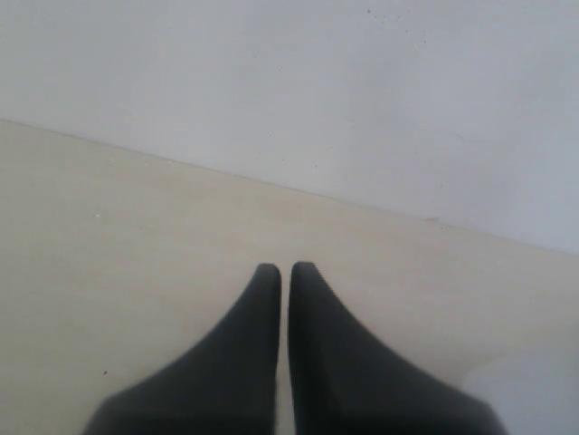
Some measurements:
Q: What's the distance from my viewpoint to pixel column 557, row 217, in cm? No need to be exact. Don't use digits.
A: seventy-five centimetres
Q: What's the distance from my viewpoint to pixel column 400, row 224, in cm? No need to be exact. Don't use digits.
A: seventy-one centimetres
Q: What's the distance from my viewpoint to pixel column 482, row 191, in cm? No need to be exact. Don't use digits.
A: seventy-two centimetres
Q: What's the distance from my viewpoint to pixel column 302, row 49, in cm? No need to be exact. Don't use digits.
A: sixty centimetres
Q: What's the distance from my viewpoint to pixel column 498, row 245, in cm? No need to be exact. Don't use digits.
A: seventy-five centimetres
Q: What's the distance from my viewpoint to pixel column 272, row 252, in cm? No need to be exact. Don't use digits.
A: fifty-four centimetres
